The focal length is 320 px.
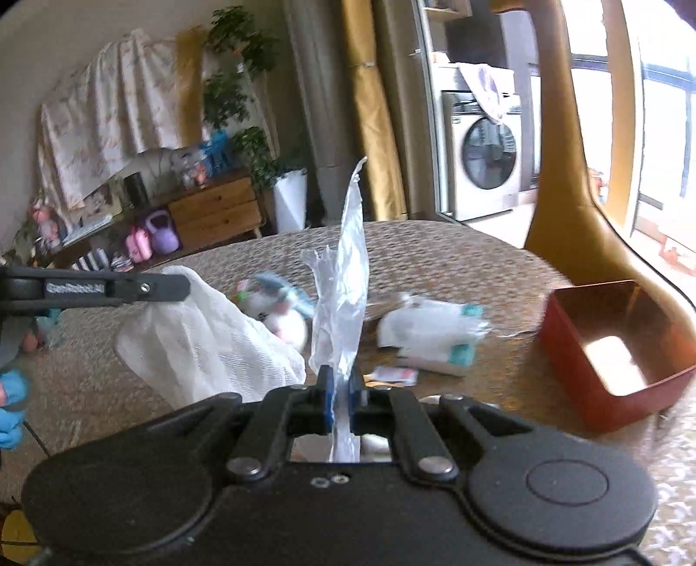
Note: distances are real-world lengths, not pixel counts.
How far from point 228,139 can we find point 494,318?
190.4cm

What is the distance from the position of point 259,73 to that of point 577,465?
2055 millimetres

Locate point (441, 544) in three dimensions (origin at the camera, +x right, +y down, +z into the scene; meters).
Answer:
(0.015, 0.037, 0.036)

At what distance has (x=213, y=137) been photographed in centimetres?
170.5

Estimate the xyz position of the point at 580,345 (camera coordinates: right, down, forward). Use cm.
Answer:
(25.1, 5.0, 27.2)

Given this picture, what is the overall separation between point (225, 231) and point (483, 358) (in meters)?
1.717

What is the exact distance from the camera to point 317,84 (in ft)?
4.862

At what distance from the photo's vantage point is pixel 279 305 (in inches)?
14.82

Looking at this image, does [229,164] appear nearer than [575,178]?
No

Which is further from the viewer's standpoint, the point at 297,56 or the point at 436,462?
the point at 297,56

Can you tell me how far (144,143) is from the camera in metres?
1.534

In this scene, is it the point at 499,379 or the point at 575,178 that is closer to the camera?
the point at 499,379

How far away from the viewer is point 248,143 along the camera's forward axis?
1.696 meters

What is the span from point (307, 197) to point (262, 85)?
0.780 m

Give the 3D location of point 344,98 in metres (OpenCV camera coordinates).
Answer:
(0.014, -1.083, 1.525)

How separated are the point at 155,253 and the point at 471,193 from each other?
6.421 feet

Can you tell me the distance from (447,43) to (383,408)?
108.70 inches

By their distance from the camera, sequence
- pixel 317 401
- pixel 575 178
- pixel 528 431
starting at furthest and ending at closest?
pixel 575 178 → pixel 317 401 → pixel 528 431

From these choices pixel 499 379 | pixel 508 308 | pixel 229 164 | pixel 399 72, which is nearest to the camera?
pixel 499 379

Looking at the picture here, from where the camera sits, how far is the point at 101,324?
1.907 feet

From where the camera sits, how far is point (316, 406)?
92 mm

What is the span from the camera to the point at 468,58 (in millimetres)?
1740

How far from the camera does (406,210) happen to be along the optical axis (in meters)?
1.786
